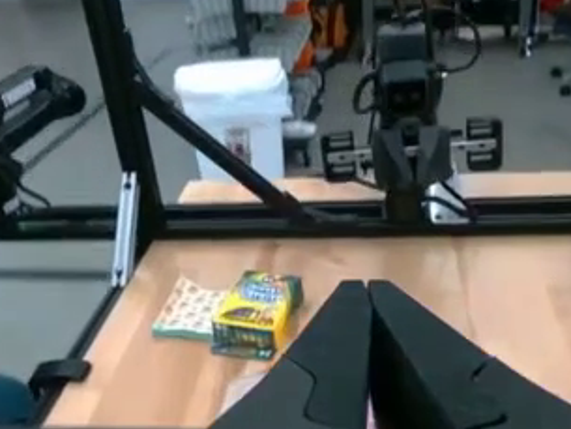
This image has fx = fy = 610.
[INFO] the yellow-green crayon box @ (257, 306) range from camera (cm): 66.4
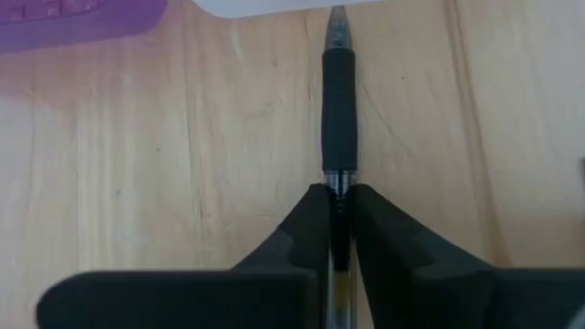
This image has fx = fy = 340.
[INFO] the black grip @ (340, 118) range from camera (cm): 9.9
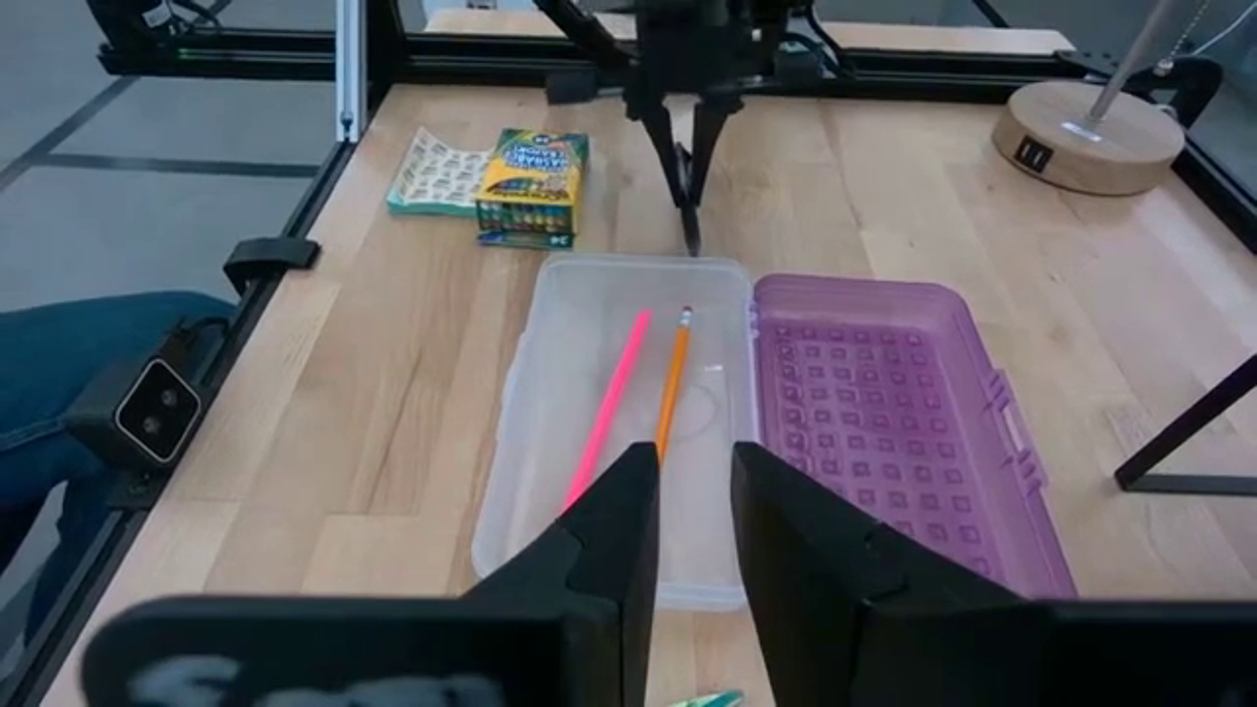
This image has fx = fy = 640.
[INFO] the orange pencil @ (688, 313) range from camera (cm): 41.9
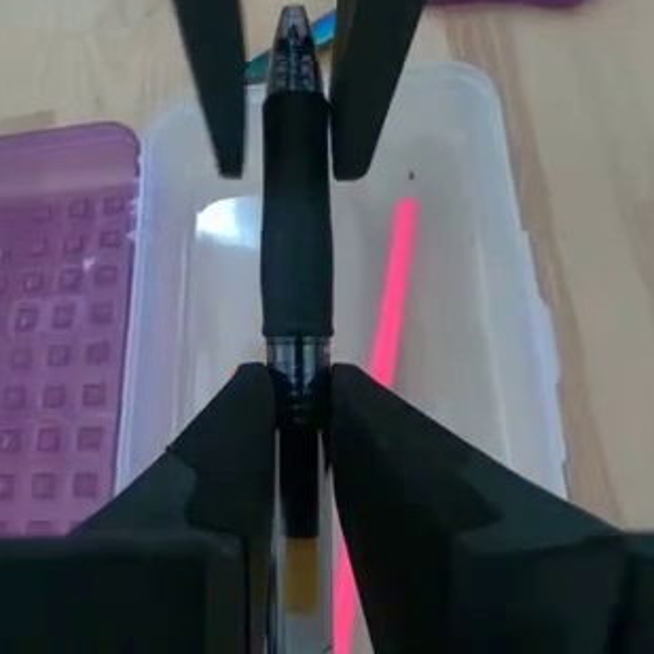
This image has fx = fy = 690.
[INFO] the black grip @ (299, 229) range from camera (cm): 10.1
